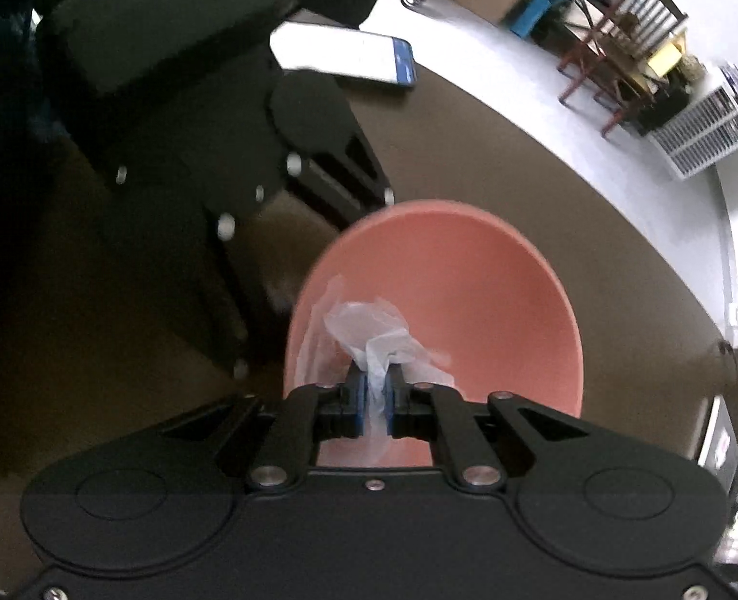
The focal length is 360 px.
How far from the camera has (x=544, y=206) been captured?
0.26 m

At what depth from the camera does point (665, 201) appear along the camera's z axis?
5.708ft

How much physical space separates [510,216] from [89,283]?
0.27m

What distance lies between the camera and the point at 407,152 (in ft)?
0.75

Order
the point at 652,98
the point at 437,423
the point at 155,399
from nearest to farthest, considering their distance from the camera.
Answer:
the point at 437,423
the point at 155,399
the point at 652,98

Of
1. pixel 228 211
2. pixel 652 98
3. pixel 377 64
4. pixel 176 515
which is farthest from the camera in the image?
pixel 652 98

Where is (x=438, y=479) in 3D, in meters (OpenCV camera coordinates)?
(0.012, 0.031, 0.056)

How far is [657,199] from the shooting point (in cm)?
169.5

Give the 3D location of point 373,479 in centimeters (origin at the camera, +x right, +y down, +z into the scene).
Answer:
(0.1, 3.1, 5.7)

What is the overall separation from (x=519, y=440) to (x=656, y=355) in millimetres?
328

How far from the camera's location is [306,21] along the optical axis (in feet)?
0.76

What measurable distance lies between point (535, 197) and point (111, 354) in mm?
303

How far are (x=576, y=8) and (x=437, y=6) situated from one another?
838mm

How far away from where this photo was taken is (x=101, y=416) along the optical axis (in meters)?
0.14

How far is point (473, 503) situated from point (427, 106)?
0.867 feet

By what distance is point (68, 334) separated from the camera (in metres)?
0.14

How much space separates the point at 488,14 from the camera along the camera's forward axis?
1.50 meters

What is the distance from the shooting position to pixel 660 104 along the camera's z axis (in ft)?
4.85

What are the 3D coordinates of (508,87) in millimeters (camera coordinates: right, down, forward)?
(664, -1004, 1419)

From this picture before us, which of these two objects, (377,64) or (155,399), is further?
(377,64)

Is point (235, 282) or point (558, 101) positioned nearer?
point (235, 282)

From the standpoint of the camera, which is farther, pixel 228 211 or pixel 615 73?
pixel 615 73

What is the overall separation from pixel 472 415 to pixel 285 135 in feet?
0.34
